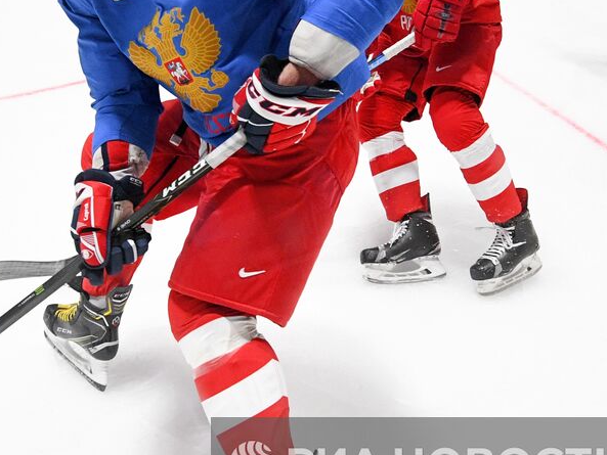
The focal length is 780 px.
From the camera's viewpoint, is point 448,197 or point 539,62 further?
point 539,62

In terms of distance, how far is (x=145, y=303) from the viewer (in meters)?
2.41

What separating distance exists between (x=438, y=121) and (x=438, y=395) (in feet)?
2.96

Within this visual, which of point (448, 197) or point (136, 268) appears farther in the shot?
point (448, 197)

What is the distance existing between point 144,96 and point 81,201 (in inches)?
15.3

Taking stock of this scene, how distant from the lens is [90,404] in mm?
1932

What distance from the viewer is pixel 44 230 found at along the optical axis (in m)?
2.75

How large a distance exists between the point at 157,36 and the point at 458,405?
3.94ft

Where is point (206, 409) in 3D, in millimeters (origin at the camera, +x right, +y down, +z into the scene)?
(-178, 326, 1407)

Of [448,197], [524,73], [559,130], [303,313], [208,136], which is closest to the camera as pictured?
[208,136]

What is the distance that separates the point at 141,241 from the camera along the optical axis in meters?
1.62

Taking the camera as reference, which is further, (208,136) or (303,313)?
(303,313)

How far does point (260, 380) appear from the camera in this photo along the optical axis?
141 centimetres

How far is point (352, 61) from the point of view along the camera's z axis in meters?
1.43

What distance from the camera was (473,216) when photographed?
3142 millimetres

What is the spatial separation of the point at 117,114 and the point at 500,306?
139cm

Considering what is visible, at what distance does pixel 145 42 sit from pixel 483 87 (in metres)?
1.38

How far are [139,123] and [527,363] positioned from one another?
125cm

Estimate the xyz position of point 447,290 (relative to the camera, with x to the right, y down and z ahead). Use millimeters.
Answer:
(452, 200, 2592)

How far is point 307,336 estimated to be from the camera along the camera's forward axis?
2293 millimetres

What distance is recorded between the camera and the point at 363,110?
8.85ft

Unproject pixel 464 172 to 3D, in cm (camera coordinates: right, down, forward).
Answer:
(51, -18, 260)

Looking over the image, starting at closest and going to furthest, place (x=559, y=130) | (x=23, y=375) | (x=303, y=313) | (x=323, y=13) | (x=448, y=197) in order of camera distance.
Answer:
(x=323, y=13)
(x=23, y=375)
(x=303, y=313)
(x=448, y=197)
(x=559, y=130)
